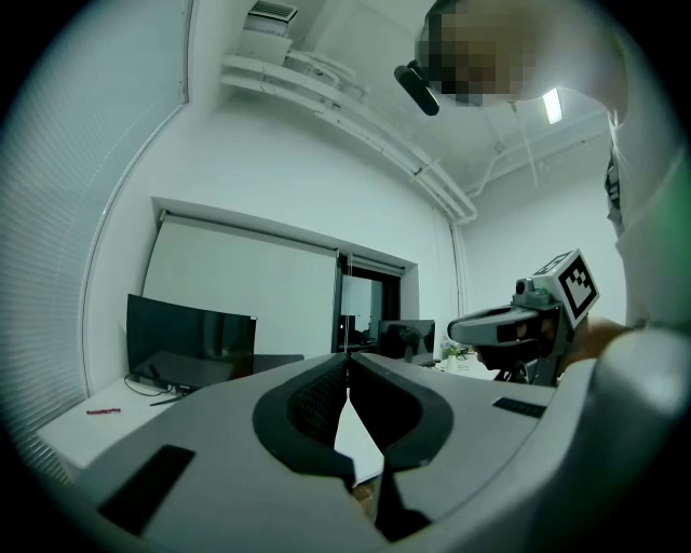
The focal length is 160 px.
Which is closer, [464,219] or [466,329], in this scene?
[466,329]

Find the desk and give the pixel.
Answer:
[81, 428]

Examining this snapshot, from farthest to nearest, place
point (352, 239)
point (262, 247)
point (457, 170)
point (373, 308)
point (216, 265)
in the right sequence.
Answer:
point (457, 170) → point (373, 308) → point (352, 239) → point (262, 247) → point (216, 265)

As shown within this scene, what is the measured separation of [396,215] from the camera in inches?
65.94

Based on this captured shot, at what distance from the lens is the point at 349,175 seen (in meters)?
1.429

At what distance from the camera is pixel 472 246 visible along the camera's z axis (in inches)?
92.53

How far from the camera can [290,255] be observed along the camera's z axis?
1168 millimetres

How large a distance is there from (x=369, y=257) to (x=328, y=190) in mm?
719

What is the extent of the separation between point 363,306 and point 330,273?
20.01 inches

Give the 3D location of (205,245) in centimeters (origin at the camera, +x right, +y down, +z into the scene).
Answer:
(-90.7, -20.3, 87.1)

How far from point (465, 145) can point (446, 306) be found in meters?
2.428

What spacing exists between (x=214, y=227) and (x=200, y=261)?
0.829 feet

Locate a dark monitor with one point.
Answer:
[190, 340]

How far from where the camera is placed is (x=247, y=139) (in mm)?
969

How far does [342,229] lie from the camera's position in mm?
1261

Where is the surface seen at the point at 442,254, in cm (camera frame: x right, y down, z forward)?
(137.2, -31.5, 208.9)

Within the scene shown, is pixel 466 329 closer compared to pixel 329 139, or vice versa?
pixel 466 329

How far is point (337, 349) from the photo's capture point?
1336mm

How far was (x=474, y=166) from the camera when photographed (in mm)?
2022
